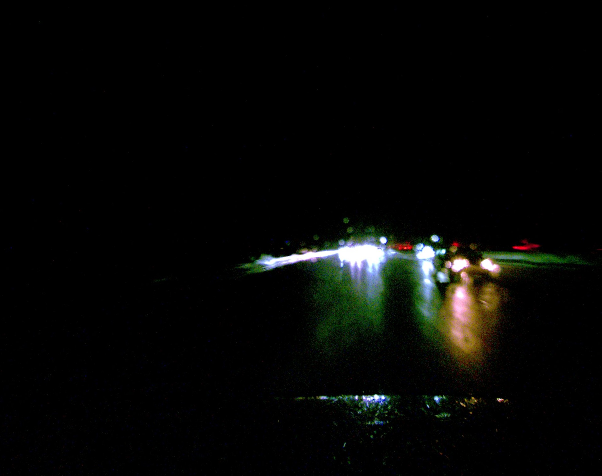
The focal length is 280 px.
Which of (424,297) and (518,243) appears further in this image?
(518,243)

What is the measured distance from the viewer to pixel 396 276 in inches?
570

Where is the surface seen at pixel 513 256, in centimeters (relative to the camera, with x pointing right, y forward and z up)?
(1568, 1916, -133)

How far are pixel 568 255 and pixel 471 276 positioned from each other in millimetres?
6384

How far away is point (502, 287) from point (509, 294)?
1.52m

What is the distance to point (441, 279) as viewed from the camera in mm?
12751

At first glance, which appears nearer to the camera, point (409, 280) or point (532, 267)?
point (409, 280)

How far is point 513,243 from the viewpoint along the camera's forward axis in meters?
56.9

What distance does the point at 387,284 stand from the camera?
479 inches

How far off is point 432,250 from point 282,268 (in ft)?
39.9

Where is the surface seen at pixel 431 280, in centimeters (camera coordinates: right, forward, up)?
(626, 1289, -201)

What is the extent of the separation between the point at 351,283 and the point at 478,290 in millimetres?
5452

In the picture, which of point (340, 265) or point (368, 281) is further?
point (340, 265)

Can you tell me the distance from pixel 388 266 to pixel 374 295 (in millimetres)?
13749

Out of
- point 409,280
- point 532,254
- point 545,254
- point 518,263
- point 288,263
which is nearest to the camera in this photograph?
point 409,280

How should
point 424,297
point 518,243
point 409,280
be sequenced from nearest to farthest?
1. point 424,297
2. point 409,280
3. point 518,243

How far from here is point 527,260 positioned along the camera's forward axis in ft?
58.1

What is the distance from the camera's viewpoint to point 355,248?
2524 inches

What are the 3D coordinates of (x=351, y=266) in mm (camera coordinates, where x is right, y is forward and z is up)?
(4394, 23862, -2465)

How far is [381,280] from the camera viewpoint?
539 inches

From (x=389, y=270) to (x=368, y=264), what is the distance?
7591mm

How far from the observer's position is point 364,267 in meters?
22.6

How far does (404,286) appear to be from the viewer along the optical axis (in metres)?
11.1
